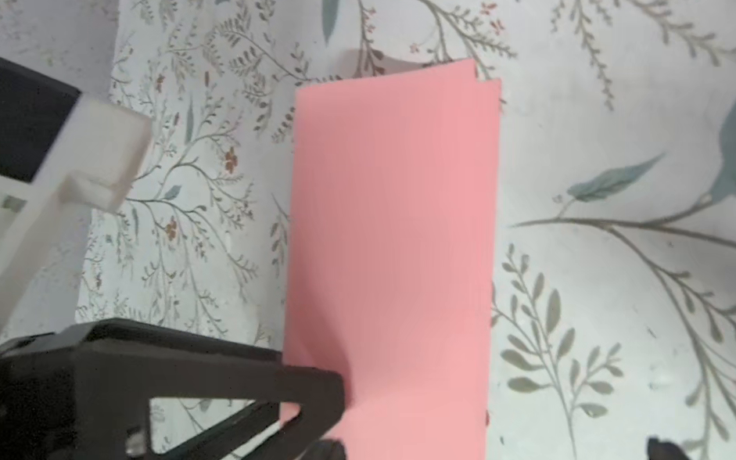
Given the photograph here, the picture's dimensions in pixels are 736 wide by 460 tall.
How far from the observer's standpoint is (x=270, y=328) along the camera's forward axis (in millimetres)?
277

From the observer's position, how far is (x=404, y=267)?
19.0cm

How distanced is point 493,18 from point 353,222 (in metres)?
0.09

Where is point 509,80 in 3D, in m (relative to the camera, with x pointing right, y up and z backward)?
(0.045, 0.044, -0.157)

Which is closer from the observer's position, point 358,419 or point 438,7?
point 438,7

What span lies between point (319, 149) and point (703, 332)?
0.16 m

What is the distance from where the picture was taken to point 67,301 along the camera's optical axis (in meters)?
0.62

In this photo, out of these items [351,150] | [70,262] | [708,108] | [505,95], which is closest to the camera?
[708,108]

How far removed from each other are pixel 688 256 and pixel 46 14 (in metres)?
0.60

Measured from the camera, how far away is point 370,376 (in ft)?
0.67

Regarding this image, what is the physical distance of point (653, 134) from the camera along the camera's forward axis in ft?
0.39

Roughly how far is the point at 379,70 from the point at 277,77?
3.29 inches

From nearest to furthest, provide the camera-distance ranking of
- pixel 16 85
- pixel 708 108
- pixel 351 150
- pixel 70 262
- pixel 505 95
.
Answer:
pixel 708 108, pixel 505 95, pixel 16 85, pixel 351 150, pixel 70 262

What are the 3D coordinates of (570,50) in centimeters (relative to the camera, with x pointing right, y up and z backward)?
(5.8, 4.8, -13.8)

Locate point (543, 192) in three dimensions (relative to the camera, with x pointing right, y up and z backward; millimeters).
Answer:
(52, 10, -146)

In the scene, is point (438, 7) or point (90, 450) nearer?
point (90, 450)

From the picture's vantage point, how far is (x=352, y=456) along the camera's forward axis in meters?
0.22

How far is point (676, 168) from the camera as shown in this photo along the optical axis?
114 mm

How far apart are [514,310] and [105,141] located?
136mm

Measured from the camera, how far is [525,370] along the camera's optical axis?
152 mm

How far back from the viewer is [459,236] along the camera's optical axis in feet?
0.57

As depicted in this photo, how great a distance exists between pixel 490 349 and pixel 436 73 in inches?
3.52

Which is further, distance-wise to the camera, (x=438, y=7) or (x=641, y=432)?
(x=438, y=7)
